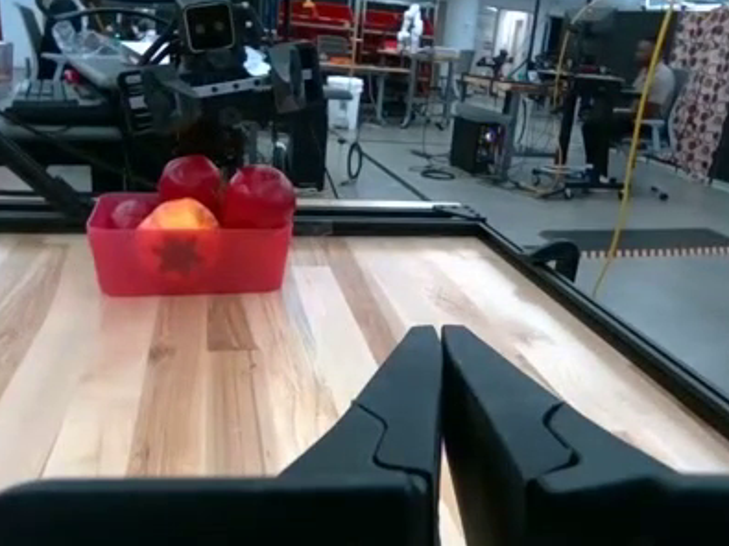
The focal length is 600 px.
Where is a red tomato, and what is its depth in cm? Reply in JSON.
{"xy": [257, 196], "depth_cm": 55.8}
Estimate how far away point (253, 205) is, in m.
0.56
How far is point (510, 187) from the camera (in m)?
4.97
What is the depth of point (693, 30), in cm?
515.2
